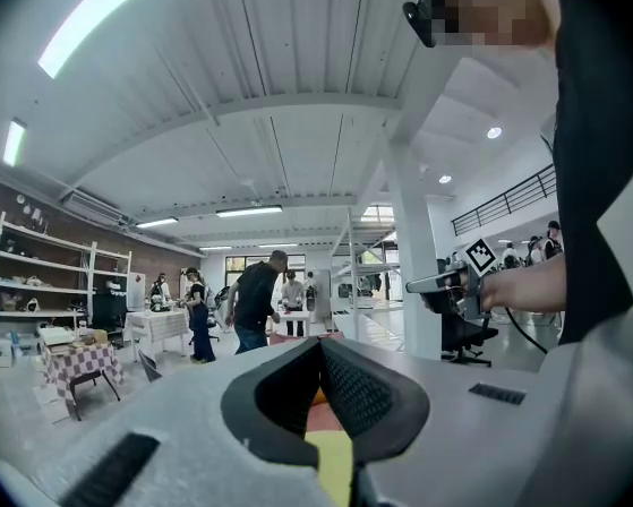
Operator: Say which is nearer to the lens: the surface at column 309, row 217 or the surface at column 231, row 104. Use a full sentence.
Robot: Comparing the surface at column 309, row 217 with the surface at column 231, row 104, the nearer to the camera is the surface at column 231, row 104.
Operator: For this image, determine the depth of the surface at column 211, row 224. (in metres) Round it. Use a full sentence.
Robot: From the viewpoint of this photo, the surface at column 211, row 224 is 4.1 m away.
Operator: I want to know how far the surface at column 264, row 228 is from the camera. (in metres) Round it. Use a full sentence.
Robot: The surface at column 264, row 228 has a depth from the camera of 4.7 m.
Operator: Tell me how far it is between the surface at column 211, row 224 and the surface at column 168, row 316. (in metres) Round it. Use a full sentence.
Robot: Measured in 3D, the distance from the surface at column 211, row 224 to the surface at column 168, row 316 is 2.7 m.
Operator: How far away from the viewer does the surface at column 168, row 316 sit (metres)? Round it. Use a full sentence.
Robot: Looking through the camera, the surface at column 168, row 316 is about 2.1 m away.
Operator: What distance is there between the surface at column 232, row 230 and the surface at column 231, row 104 (metres)? Round it. Use a full sentence.
Robot: The 3D distance between the surface at column 232, row 230 and the surface at column 231, row 104 comes to 3.9 m.
Operator: What is the Euclidean distance between the surface at column 390, row 119 and the surface at column 264, row 228 (metres)? Round it. Use a full sentence.
Robot: The surface at column 390, row 119 and the surface at column 264, row 228 sit about 4.0 m from each other.
Operator: Looking at this photo, is the surface at column 232, row 230 or the surface at column 390, row 119 farther from where the picture was taken? Use a full sentence.
Robot: Out of the surface at column 232, row 230 and the surface at column 390, row 119, the one further from the camera is the surface at column 232, row 230.
